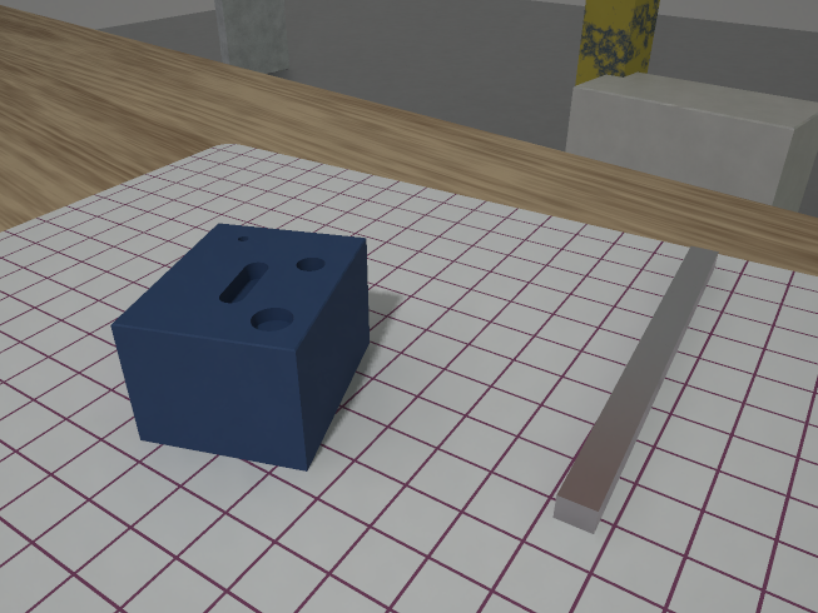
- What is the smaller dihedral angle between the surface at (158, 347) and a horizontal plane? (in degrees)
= 90
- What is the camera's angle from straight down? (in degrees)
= 58
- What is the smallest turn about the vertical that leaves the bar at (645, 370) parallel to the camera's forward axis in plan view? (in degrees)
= 29
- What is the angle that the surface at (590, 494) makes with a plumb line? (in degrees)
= 90
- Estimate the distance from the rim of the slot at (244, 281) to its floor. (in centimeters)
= 0.7
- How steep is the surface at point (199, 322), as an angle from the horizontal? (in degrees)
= 0
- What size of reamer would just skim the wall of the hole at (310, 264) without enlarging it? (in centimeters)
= 1.0
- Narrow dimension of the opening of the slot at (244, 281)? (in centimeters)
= 0.9
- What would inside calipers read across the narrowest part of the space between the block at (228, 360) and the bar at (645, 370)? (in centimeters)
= 7.9
